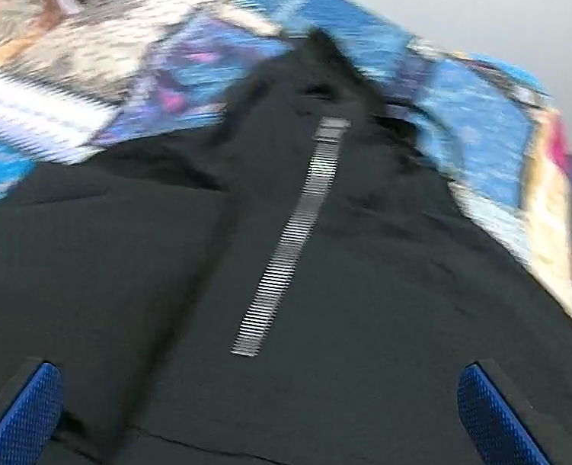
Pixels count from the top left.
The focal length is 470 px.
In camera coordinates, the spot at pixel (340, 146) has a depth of 36.4 centimeters.
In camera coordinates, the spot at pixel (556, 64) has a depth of 127.9 centimeters.
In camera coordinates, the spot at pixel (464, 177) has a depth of 59.7 centimeters.
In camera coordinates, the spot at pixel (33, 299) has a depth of 26.1 centimeters.
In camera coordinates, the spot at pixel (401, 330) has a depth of 27.0 centimeters.
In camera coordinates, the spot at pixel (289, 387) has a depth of 23.8 centimeters.
